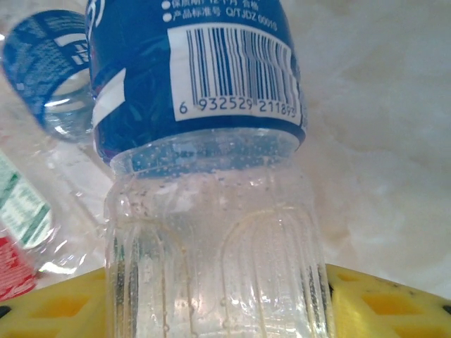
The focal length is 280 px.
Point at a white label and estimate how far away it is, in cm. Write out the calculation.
Location: (230, 70)
Edges: (233, 114), (236, 24)
Span in pixels = √((236 − 233)² + (114 − 24)²) = 90 px
Real span ≈ 2.2 cm
Depth = focal length × real span / span in pixels = 280 × 2.2 / 90 = 6.8 cm
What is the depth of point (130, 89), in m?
0.066
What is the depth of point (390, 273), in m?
0.139
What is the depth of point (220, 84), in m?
0.063
